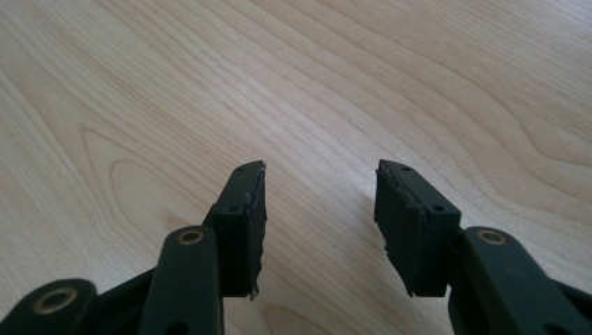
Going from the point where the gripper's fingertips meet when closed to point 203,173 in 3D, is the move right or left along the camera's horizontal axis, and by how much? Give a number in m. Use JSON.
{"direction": "left", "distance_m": 0.051}

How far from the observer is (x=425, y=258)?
0.07 m

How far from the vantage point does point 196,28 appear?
166 mm

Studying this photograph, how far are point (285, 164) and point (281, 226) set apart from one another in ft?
0.09

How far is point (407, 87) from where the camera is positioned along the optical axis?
0.14 m

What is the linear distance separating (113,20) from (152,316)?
7.35 inches

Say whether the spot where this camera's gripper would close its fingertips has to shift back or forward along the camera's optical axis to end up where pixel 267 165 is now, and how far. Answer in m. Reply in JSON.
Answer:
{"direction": "forward", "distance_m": 0.024}

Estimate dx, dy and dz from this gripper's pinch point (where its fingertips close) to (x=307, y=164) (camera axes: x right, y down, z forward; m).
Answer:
(-0.003, -0.008, 0.022)

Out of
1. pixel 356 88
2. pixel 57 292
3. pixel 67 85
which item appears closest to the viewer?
pixel 57 292

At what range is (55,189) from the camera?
0.15 m

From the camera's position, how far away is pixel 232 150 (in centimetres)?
14.1

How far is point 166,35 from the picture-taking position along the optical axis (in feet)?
0.55

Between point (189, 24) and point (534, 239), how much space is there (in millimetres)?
191

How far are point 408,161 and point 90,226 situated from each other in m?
0.14

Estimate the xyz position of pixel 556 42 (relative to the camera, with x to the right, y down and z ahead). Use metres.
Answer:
(0.119, -0.057, 0.138)

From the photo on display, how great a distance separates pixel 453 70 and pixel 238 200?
0.12m

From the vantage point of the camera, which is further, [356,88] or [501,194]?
[356,88]

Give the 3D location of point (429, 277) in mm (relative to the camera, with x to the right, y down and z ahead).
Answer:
(33, 27, 74)

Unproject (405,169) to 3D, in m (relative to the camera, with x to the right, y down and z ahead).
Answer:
(0.033, 0.001, 0.092)

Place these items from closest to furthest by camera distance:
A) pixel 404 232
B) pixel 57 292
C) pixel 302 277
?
pixel 57 292, pixel 404 232, pixel 302 277

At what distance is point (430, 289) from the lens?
0.07m

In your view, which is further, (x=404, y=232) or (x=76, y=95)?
(x=76, y=95)

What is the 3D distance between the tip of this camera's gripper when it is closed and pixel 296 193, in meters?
0.02

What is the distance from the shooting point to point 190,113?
149mm

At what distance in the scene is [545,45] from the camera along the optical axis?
0.453ft

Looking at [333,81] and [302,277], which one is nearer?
[302,277]

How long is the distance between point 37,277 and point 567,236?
0.22 m
